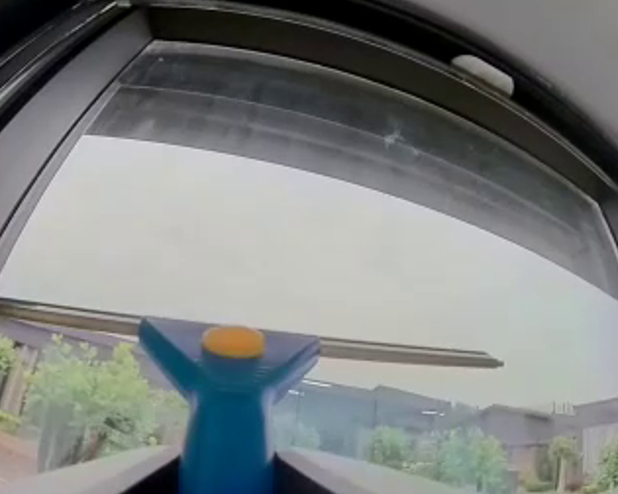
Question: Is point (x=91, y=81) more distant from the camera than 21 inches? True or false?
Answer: false

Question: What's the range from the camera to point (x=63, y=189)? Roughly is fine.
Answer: 0.20 metres

